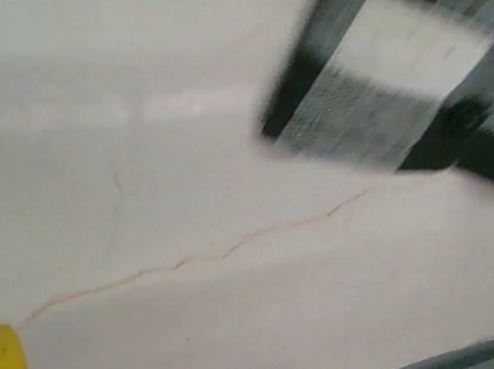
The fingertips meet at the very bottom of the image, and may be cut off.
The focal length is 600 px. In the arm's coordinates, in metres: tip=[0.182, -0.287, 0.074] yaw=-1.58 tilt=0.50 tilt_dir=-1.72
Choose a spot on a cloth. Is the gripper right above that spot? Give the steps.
Cloth: pixel (476, 38)
Where the gripper would land: (161, 178)
Offset right in the picture ≈ 0.078 m
Offset up in the picture ≈ 0.025 m
Picture right, in the arm's axes = (cos(yaw), sin(yaw)) = (cos(-1.58), sin(-1.58)) = (-0.009, -1.000)
Picture up, in the arm's axes = (-sin(yaw), cos(yaw)) = (1.000, -0.009)
Move = offset right * picture right + offset up * picture up = 0.078 * (-0.009, -1.000) + 0.025 * (1.000, -0.009) = (0.024, -0.078) m
New position = tip + move = (0.182, -0.287) + (0.024, -0.078) = (0.206, -0.365) m
Distance to move = sqrt(0.024^2 + (-0.078)^2) = 0.082 m
Lined up (within 0.02 m)? 0.082 >= 0.02, so no
